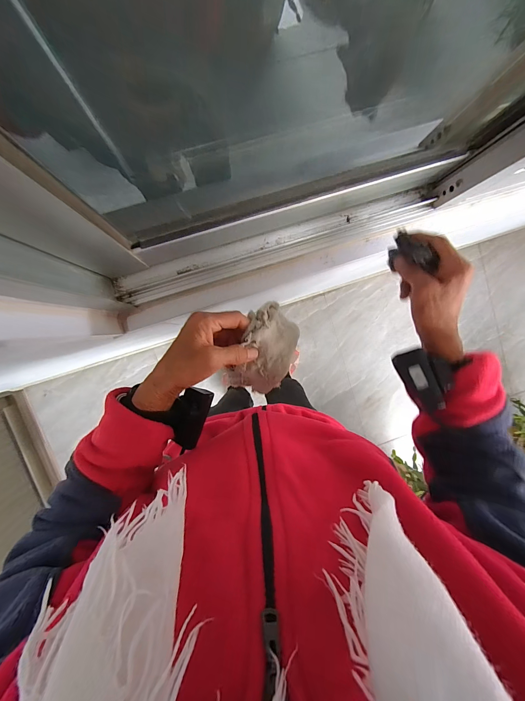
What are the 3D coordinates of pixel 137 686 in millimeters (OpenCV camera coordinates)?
(-46, 125, 108)

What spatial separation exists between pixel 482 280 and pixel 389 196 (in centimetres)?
136.7

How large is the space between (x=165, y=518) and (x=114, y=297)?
0.28m

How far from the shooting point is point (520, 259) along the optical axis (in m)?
1.45

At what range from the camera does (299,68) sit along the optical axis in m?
1.20

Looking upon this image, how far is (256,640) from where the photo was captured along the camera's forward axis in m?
0.15

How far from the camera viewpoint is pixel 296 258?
16.47 inches

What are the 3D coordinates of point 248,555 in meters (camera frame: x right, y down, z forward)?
(-0.009, 0.135, 0.192)

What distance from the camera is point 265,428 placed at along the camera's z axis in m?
0.32

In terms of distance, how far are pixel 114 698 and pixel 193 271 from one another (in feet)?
1.21

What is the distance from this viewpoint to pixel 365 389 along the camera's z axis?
55.17 inches

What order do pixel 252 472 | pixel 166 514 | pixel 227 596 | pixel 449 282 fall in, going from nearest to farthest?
pixel 227 596, pixel 166 514, pixel 252 472, pixel 449 282

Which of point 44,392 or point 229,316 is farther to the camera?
point 44,392

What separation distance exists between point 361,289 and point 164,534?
4.413 ft

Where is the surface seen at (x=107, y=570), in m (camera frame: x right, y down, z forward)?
(-0.072, 0.102, 0.135)

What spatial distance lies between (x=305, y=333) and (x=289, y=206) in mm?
1030

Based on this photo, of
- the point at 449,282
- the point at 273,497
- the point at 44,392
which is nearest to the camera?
the point at 273,497

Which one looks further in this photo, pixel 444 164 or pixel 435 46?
pixel 435 46

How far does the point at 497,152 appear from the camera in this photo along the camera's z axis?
0.31m

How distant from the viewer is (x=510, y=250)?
1424mm

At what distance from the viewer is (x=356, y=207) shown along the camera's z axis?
15.88 inches

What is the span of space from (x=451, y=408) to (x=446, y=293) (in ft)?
0.40

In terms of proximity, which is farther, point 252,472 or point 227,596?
point 252,472
